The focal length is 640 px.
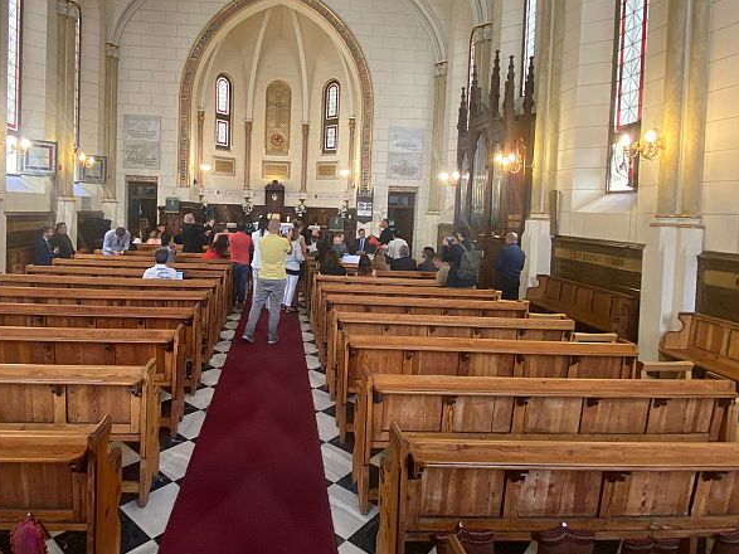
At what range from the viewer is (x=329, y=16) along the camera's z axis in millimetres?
20727

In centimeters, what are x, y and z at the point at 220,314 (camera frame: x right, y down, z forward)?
(-199, 50, 841)

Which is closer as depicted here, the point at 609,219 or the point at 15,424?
the point at 15,424

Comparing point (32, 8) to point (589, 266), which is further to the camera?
point (32, 8)

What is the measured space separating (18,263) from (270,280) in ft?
23.8

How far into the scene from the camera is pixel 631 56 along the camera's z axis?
9.69 meters

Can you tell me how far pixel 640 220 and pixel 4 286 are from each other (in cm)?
790

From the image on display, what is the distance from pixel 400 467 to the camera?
105 inches

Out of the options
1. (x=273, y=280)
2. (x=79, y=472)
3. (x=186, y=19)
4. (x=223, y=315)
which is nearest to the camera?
(x=79, y=472)

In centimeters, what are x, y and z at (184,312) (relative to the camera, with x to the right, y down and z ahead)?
(-164, 32, 556)

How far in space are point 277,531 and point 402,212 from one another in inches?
743

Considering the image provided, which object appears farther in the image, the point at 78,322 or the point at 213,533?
the point at 78,322

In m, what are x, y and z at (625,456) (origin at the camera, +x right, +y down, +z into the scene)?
(1.08, 0.76, 2.83)

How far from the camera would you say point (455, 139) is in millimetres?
18798

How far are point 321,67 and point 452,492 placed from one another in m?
23.0

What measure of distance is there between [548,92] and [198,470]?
31.1ft

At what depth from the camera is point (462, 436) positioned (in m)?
3.88

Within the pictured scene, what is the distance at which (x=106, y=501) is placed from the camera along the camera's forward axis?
8.93 ft

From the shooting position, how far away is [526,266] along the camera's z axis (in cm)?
1139

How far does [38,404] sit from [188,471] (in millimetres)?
1062

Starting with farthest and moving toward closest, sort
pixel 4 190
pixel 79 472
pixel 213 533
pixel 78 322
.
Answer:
1. pixel 4 190
2. pixel 78 322
3. pixel 213 533
4. pixel 79 472

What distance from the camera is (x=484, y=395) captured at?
3.84 m

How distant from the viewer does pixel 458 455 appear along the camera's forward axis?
2.71m
